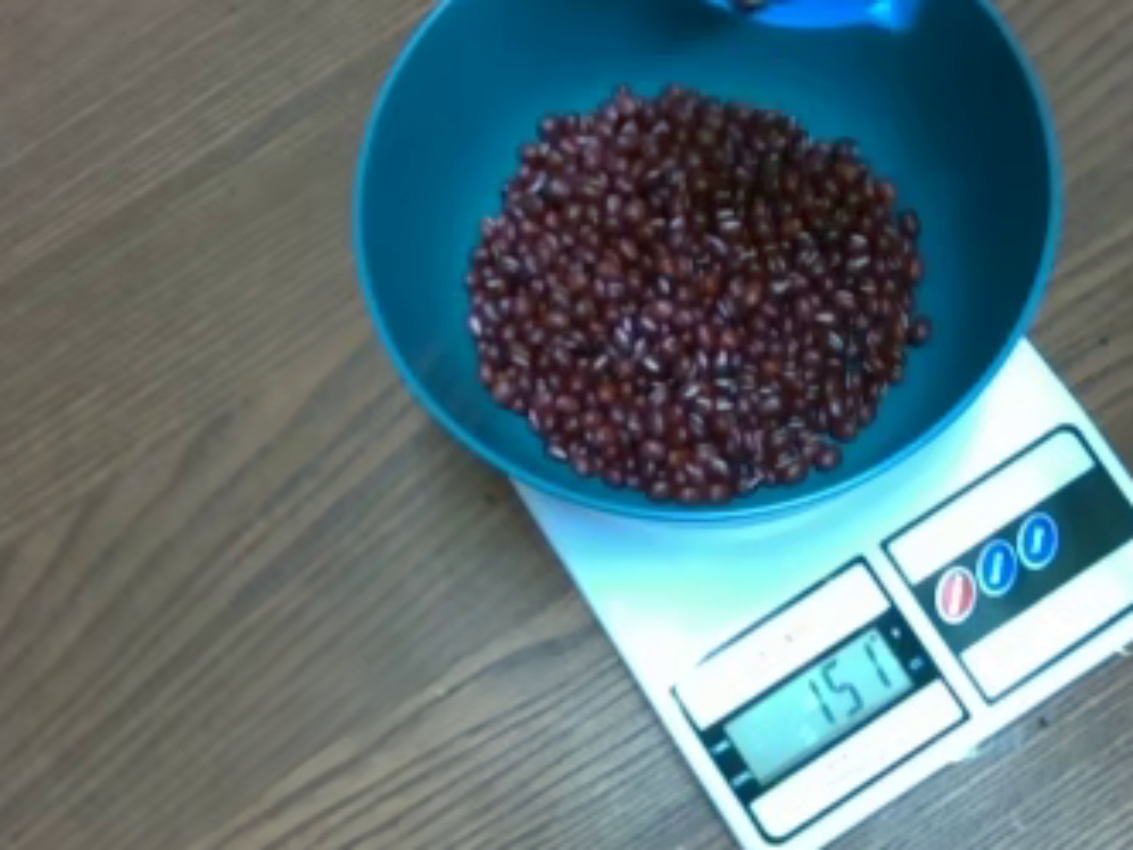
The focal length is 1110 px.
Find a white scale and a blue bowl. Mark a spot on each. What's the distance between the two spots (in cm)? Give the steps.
White scale: pixel (844, 633), depth ≈ 31.9 cm
Blue bowl: pixel (561, 25), depth ≈ 30.1 cm
Difference across the image ≈ 18.4 cm
Depth difference = 31.9 - 30.1 = 1.8 cm
Total distance = sqrt(difference across the image^2 + depth difference^2) = sqrt(18.4^2 + 1.8^2) = 18.5 cm
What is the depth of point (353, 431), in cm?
36.5
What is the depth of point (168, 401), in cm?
37.3
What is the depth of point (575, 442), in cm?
30.3
